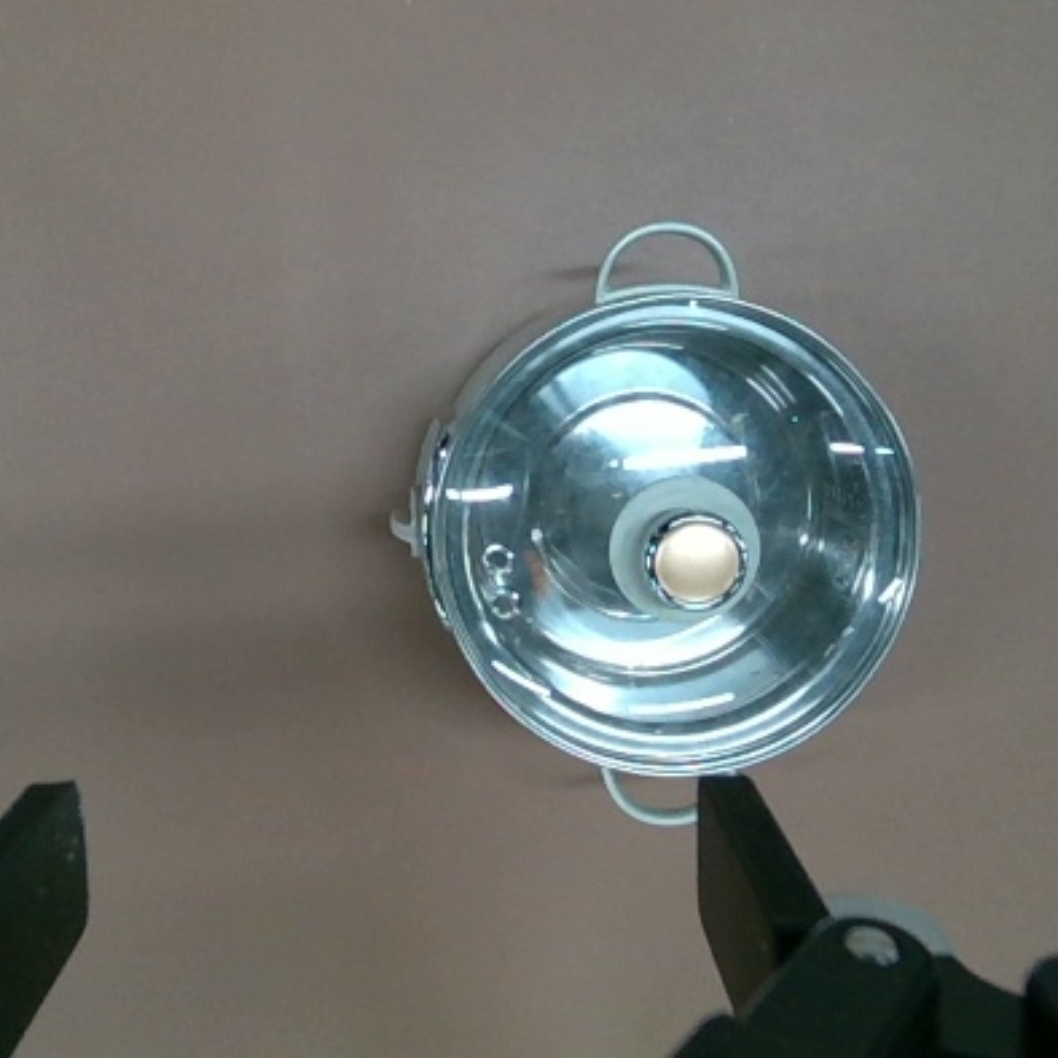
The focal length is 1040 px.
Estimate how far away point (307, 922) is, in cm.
66.7
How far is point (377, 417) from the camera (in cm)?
64.5
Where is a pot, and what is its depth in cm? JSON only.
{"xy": [672, 551], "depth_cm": 47.3}
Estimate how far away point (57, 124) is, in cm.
63.5
